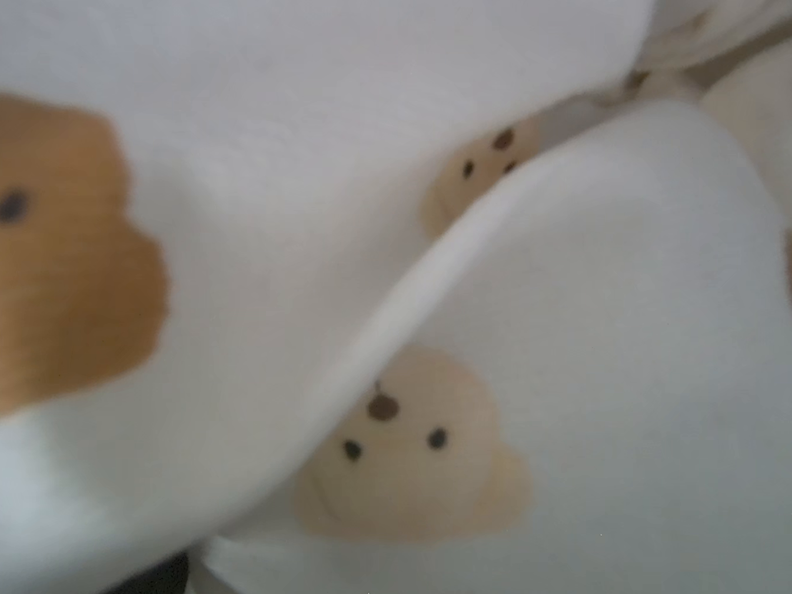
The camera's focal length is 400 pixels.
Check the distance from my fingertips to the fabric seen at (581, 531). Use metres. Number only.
0.05
